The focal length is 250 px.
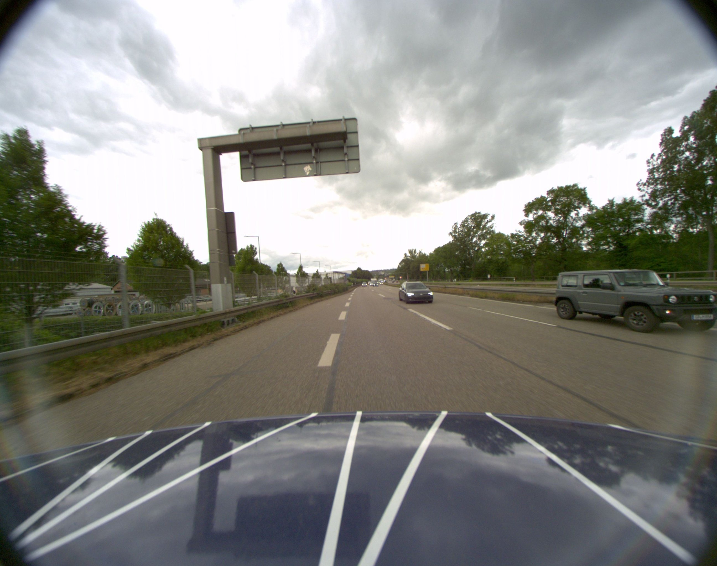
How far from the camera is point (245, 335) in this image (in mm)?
8458

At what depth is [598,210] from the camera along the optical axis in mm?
32190

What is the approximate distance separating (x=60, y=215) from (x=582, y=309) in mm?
15850

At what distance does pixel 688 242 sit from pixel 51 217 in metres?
51.5

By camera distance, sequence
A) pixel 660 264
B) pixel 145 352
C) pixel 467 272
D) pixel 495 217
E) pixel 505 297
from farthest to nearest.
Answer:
pixel 467 272 > pixel 495 217 > pixel 660 264 > pixel 505 297 > pixel 145 352

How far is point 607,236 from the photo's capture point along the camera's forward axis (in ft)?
97.5

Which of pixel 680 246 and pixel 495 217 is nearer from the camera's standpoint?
pixel 680 246

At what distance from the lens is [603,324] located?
7776 mm

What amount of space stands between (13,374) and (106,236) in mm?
6388

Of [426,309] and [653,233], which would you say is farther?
[653,233]

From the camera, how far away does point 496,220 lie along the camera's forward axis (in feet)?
224

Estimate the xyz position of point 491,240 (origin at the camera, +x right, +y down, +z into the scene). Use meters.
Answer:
(30.17, -10.48, 57.72)

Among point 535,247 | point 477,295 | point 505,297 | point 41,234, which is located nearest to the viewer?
point 41,234

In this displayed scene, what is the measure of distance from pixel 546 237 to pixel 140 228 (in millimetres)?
46421

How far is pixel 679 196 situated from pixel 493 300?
27.3m

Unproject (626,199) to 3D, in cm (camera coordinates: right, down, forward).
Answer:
(3199, -1036, 3024)

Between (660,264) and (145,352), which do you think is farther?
(660,264)

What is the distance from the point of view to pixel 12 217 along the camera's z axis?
20.6 ft

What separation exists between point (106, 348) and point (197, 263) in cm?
1404

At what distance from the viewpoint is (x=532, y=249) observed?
126 feet

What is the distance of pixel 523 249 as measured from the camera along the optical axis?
37333 millimetres

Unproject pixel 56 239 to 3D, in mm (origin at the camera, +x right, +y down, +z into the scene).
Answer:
(-8233, -1259, 6832)

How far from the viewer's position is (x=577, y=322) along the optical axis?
8118mm
